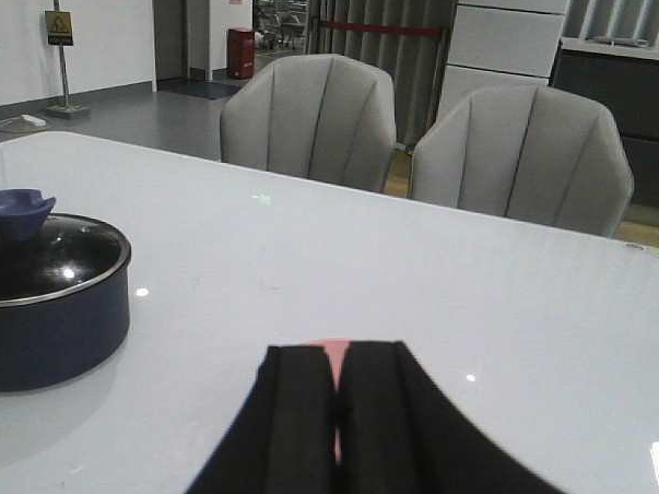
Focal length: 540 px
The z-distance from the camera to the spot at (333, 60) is 1.46 m.
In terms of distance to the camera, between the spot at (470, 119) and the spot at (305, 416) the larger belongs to the spot at (470, 119).
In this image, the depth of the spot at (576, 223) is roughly 1.22 m.
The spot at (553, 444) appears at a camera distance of 0.45 m.
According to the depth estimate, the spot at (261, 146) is 1.47 m from the camera.
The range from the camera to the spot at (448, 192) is 1.31 m.
